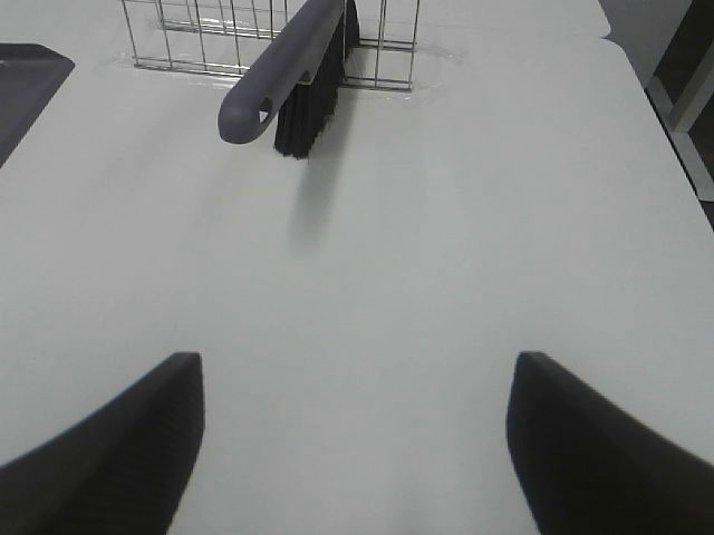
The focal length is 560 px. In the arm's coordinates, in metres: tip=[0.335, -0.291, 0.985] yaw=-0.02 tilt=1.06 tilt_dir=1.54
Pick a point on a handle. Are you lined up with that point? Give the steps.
Handle: pixel (288, 61)
Spot straight below the gripper: below the picture
Error right in the picture ≈ -0.038 m
Error up in the picture ≈ 0.268 m
Picture right, in the arm's axes = (cos(yaw), sin(yaw)) = (cos(-0.02), sin(-0.02)) = (1.000, -0.020)
Picture up, in the arm's axes = (-sin(yaw), cos(yaw)) = (0.020, 1.000)
Move = error right * picture right + error up * picture up = -0.038 * (1.000, -0.020) + 0.268 * (0.020, 1.000) = (-0.033, 0.269) m
New position = tip + move = (0.335, -0.291) + (-0.033, 0.269) = (0.302, -0.022) m
Distance to move = sqrt((-0.033)^2 + 0.269^2) = 0.271 m
Lined up (within 0.02 m)? 0.271 >= 0.02, so no
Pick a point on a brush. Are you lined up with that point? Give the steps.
Brush: pixel (291, 83)
Spot straight below the gripper: below the picture
Error right in the picture ≈ -0.037 m
Error up in the picture ≈ 0.265 m
Picture right, in the arm's axes = (cos(yaw), sin(yaw)) = (cos(-0.02), sin(-0.02)) = (1.000, -0.020)
Picture up, in the arm's axes = (-sin(yaw), cos(yaw)) = (0.020, 1.000)
Move = error right * picture right + error up * picture up = -0.037 * (1.000, -0.020) + 0.265 * (0.020, 1.000) = (-0.032, 0.266) m
New position = tip + move = (0.335, -0.291) + (-0.032, 0.266) = (0.303, -0.025) m
Distance to move = sqrt((-0.032)^2 + 0.266^2) = 0.268 m
Lined up (within 0.02 m)? 0.268 >= 0.02, so no
